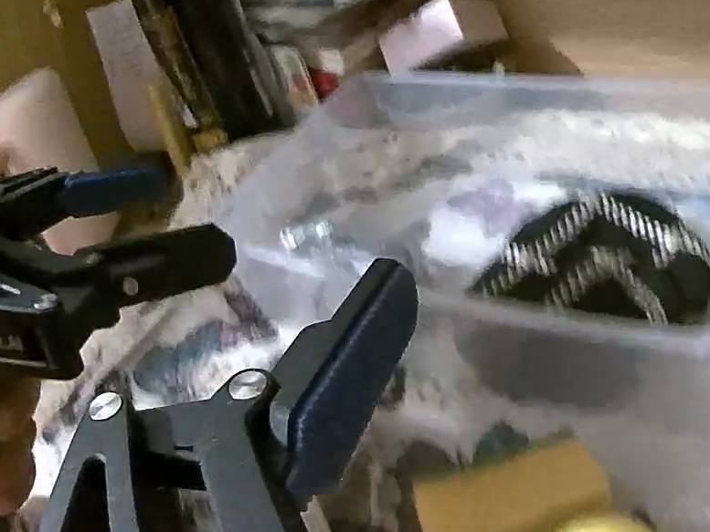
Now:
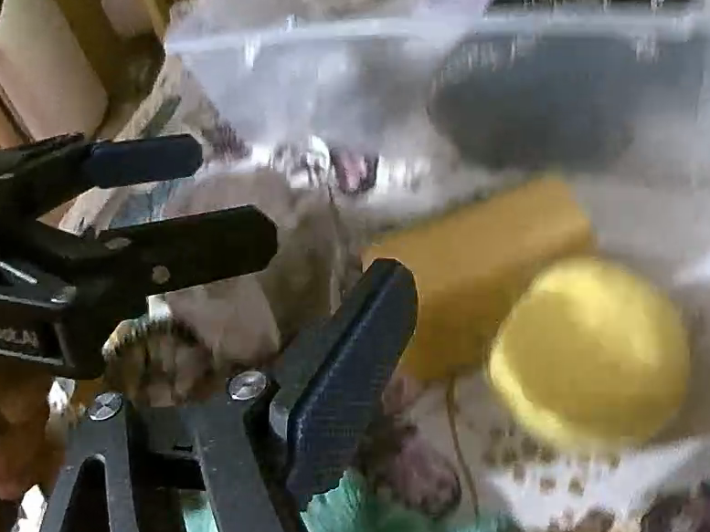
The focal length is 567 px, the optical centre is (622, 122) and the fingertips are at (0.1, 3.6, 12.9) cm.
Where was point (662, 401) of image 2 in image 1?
out of view
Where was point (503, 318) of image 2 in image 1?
out of view
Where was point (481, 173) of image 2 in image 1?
[503, 402]
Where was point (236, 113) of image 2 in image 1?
[261, 289]
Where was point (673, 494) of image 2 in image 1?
out of view
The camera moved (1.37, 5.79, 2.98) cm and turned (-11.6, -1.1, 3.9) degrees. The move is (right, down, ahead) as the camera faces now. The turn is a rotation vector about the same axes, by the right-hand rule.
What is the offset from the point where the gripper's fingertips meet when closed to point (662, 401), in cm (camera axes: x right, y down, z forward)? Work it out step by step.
Match in image 1: out of view, so can't triangulate
Depth: about 12.0 cm
Right of the camera: about 0.9 cm
Down from the camera: about 6.5 cm
Offset = (right, down, depth) - fingertips = (0.9, 6.5, 12.0) - (0.1, 3.6, 12.9) = (0.8, 2.9, -0.9) cm
Between the fingers? no
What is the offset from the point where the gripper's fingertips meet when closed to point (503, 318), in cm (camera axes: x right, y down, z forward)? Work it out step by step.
Match in image 1: out of view, so can't triangulate
Depth: about 14.6 cm
Right of the camera: about -3.3 cm
Down from the camera: about 5.4 cm
Offset = (right, down, depth) - fingertips = (-3.3, 5.4, 14.6) - (0.1, 3.6, 12.9) = (-3.4, 1.8, 1.7) cm
Between the fingers? no
